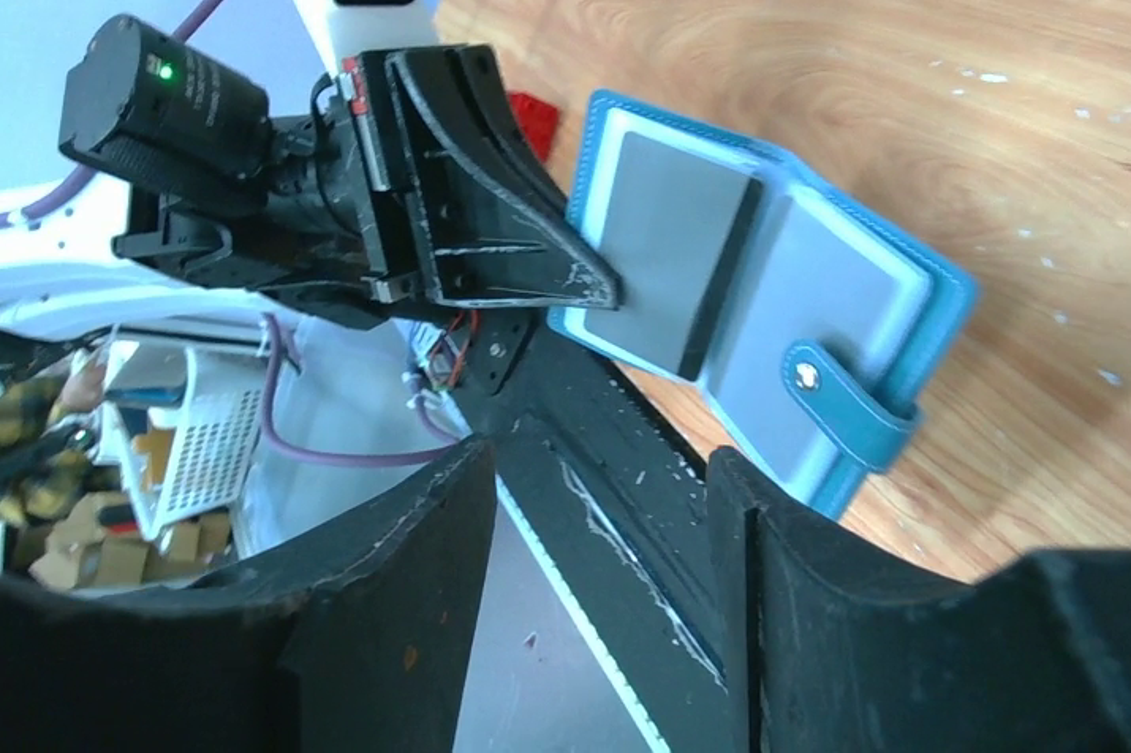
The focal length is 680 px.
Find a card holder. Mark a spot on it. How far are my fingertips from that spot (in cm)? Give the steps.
Where the fingertips would meet: at (598, 451), depth ≈ 14.9 cm
Card holder: at (793, 309), depth ≈ 22.2 cm
Ahead = object depth - fingertip depth = 22.2 - 14.9 = 7.3 cm
Right of the fingertips ≈ 6.1 cm
Down from the fingertips ≈ -3.8 cm
Total distance = √(ahead² + right² + down²) = √(7.3² + 6.1² + (-3.8)²) = 10.2 cm
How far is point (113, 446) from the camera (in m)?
1.164
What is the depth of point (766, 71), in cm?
34.7
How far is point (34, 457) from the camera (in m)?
1.235
